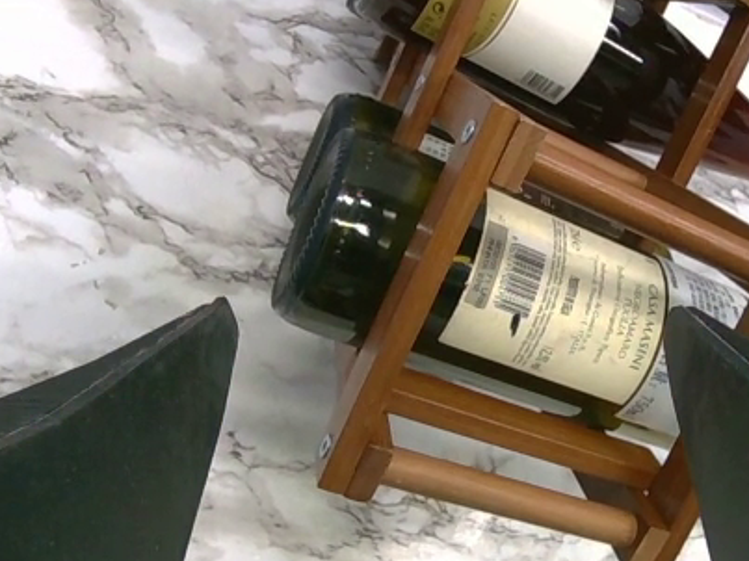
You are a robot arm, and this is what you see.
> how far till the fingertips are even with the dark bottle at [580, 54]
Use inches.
7.8 inches.
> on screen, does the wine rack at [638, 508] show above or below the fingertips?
Below.
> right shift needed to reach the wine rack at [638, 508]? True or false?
True.
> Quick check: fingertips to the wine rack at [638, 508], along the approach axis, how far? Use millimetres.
8 millimetres.
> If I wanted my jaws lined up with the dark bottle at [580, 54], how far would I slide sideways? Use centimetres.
Right 5.3 centimetres.
